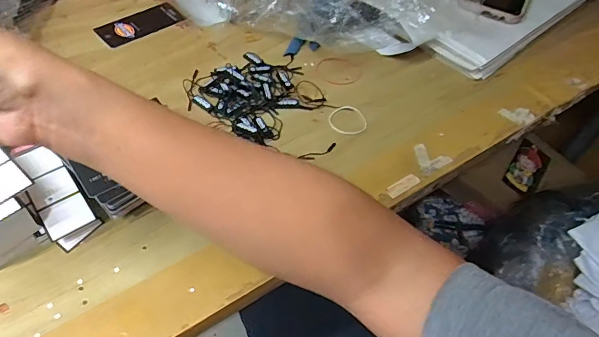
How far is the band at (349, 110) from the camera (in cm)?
44.0
